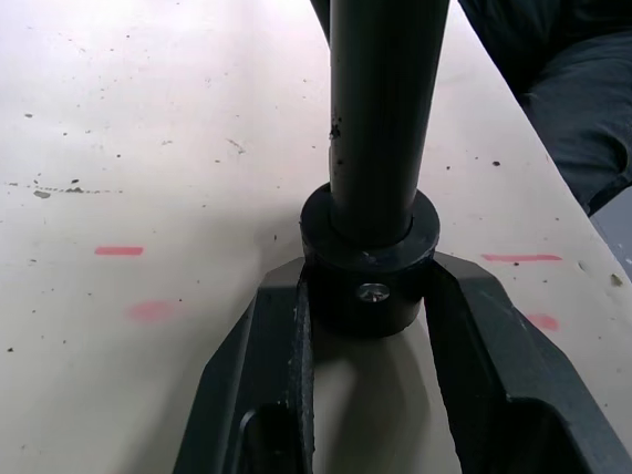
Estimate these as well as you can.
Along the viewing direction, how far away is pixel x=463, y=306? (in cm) Roughly 7.2 cm.
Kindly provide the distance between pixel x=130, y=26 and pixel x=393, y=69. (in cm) Straight line: 16.9 cm.
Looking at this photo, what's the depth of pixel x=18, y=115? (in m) Roughly 0.145 m.
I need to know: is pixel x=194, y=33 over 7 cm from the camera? yep
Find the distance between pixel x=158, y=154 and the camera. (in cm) Maybe 13.7 cm.
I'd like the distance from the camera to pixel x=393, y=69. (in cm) It's about 6.0 cm away.
